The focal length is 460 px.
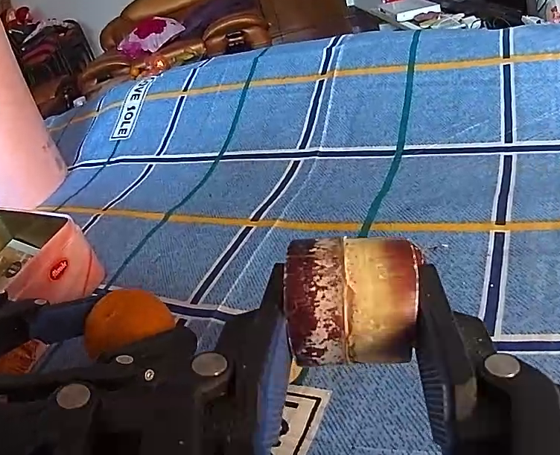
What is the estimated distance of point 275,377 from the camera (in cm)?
8.6

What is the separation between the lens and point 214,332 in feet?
0.756

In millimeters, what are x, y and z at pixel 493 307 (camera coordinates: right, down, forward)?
(95, 39, 190)

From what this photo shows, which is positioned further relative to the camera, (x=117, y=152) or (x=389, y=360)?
(x=117, y=152)

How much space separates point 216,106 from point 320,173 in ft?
0.497

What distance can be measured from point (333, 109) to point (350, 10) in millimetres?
4336

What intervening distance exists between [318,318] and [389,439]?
0.290 ft

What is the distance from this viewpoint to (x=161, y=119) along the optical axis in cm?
45.3

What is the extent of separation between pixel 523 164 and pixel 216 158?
24.8cm

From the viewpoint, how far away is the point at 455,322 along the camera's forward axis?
0.294 feet

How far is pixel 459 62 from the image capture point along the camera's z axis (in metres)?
0.318

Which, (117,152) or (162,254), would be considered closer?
(162,254)

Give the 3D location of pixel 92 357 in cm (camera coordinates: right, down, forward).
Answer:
(-8.7, 6.2, 19.4)

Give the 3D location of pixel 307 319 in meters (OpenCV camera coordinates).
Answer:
(0.006, 0.021, 0.104)

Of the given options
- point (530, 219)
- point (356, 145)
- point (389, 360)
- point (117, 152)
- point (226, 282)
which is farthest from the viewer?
point (117, 152)

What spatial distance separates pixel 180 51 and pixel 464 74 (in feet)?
9.938

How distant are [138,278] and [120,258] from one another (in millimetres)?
37

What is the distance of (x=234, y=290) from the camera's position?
253 mm

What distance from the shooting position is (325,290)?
0.342 feet

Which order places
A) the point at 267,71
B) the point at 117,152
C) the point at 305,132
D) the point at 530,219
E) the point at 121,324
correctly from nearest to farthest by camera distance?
1. the point at 121,324
2. the point at 530,219
3. the point at 305,132
4. the point at 267,71
5. the point at 117,152

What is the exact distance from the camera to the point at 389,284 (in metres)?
0.102

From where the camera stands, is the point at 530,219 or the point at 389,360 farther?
the point at 530,219

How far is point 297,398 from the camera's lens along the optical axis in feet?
0.617
